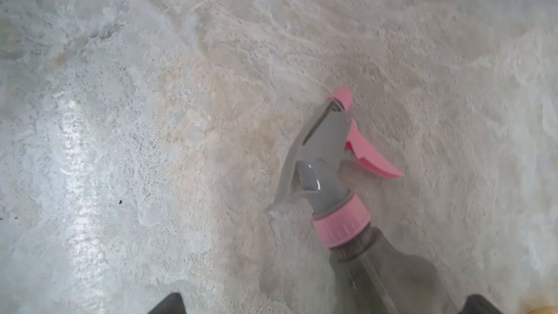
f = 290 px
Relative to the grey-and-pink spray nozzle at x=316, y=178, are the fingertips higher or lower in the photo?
lower
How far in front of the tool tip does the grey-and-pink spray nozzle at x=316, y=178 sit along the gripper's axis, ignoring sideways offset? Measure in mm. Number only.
70
